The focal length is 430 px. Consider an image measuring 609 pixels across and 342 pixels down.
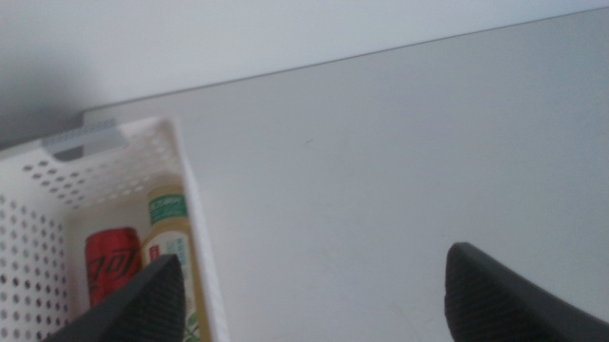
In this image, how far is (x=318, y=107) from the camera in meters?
0.593

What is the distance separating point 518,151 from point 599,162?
99 millimetres

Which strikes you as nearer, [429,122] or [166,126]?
[166,126]

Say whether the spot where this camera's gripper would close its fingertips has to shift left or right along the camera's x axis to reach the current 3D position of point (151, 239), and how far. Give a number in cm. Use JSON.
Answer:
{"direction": "left", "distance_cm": 16.1}

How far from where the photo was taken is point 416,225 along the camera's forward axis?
20.37 inches

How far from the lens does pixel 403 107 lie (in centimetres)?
58.9

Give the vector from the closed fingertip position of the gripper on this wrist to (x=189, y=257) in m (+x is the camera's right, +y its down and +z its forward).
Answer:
(-0.117, 0.056, 0.310)

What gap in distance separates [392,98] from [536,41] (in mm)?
237

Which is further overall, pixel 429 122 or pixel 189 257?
pixel 429 122

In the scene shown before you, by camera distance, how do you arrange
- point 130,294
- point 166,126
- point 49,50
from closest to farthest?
point 130,294 < point 166,126 < point 49,50

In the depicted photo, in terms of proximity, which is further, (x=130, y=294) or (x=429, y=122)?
(x=429, y=122)

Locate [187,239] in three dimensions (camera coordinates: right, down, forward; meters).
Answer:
(-0.118, 0.070, 0.438)

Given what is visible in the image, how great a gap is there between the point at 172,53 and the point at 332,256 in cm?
31.3

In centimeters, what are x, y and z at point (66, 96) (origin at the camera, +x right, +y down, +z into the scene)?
(-30.6, -9.6, 55.8)

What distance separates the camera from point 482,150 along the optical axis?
557mm

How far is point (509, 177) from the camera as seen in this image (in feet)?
1.773

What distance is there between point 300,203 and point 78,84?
0.316m

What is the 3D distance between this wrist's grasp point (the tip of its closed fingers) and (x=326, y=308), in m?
0.382

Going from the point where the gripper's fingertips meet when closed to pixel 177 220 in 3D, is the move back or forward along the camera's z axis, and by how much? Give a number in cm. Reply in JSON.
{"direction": "forward", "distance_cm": 33.4}

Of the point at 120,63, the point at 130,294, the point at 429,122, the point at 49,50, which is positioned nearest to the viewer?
the point at 130,294

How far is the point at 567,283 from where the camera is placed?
19.04 inches

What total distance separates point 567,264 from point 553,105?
21.7cm

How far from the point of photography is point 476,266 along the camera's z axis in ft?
0.330

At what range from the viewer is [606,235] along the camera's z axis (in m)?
0.505

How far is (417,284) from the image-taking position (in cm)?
48.8

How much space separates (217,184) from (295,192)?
0.329 feet

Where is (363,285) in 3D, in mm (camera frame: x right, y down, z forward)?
(67, 131, 490)
